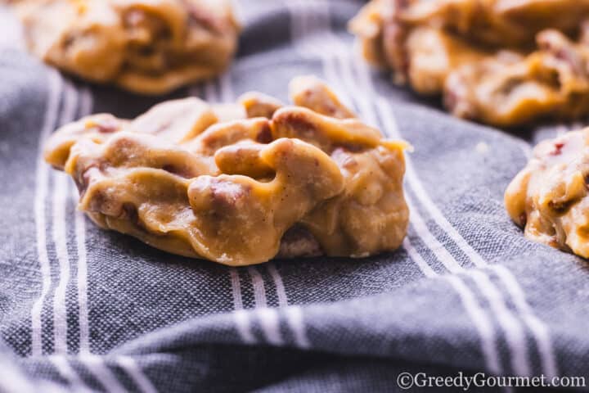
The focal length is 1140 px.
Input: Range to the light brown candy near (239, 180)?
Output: 201 mm
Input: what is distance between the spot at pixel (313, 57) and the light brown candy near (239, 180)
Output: 102 mm
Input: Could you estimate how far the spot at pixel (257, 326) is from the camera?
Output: 183 mm
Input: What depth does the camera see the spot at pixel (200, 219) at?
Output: 202 mm
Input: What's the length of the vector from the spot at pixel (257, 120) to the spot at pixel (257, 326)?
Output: 47 mm
